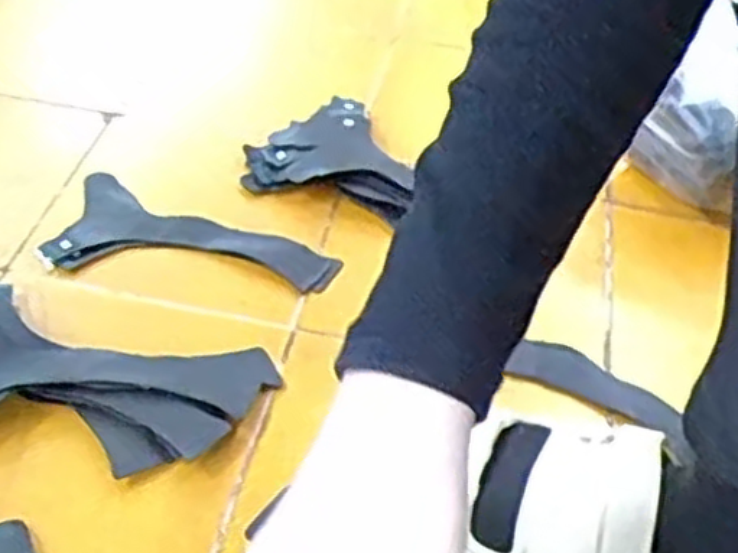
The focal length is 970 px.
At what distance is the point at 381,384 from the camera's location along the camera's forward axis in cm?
29.6

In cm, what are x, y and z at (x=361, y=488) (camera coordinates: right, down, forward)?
(-0.2, 6.4, 29.3)

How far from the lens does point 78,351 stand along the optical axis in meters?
0.561

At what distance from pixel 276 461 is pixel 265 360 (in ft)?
0.237

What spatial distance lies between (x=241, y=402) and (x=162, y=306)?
0.104m

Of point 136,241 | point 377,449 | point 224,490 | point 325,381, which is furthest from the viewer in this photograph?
point 136,241

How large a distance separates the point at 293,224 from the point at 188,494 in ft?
0.790

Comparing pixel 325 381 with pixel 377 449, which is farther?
pixel 325 381

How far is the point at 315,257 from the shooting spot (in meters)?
0.670

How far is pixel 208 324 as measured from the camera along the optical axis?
0.612 m

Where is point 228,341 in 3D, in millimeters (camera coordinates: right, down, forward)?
(-87, 40, 598)

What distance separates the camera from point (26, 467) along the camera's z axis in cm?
51.6

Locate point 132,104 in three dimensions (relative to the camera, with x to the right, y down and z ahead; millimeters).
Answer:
(-457, -332, 1848)

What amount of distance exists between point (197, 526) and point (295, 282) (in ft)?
0.653

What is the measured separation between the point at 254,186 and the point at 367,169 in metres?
0.085

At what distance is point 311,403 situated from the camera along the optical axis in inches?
22.67

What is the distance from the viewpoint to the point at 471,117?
337 mm

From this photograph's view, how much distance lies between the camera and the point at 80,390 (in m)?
0.543

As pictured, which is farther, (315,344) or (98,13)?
(98,13)

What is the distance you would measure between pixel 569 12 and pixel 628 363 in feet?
1.419

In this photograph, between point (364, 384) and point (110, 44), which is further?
point (110, 44)

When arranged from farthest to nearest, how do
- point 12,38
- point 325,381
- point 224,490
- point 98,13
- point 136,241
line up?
1. point 98,13
2. point 12,38
3. point 136,241
4. point 325,381
5. point 224,490

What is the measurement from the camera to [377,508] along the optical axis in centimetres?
28.7
